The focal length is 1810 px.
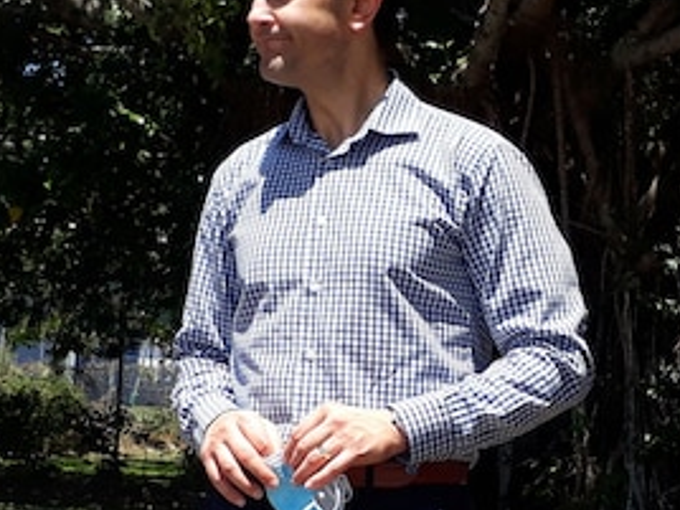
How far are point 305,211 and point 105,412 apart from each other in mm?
23177

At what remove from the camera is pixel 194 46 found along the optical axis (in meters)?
13.0

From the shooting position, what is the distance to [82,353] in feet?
79.1

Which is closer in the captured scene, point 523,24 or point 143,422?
point 523,24

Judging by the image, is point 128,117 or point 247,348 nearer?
point 247,348

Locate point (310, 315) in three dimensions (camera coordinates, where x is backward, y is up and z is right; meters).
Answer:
(-2.76, -0.09, -0.04)

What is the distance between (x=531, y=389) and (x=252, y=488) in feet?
1.43

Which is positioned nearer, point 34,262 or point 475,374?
point 475,374

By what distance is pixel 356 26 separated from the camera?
2879mm

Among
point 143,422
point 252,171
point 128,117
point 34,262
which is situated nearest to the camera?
point 252,171

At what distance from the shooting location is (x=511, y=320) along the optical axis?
2750 millimetres

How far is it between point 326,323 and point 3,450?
74.4ft

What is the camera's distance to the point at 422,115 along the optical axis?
2.89m

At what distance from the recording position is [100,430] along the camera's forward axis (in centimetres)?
2535

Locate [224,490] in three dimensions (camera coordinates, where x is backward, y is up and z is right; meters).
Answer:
(-2.68, -0.35, -0.17)

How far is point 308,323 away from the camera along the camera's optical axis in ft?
9.06

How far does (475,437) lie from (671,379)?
12.9 m

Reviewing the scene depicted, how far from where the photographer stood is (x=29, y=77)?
53.9 ft

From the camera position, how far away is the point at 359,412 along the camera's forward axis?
2.55 metres

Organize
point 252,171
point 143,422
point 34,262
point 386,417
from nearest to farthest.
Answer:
point 386,417
point 252,171
point 34,262
point 143,422

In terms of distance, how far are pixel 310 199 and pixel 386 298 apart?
8.8 inches

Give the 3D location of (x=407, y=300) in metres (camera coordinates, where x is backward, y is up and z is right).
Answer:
(-2.74, -0.07, 0.10)

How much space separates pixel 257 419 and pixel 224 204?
496mm
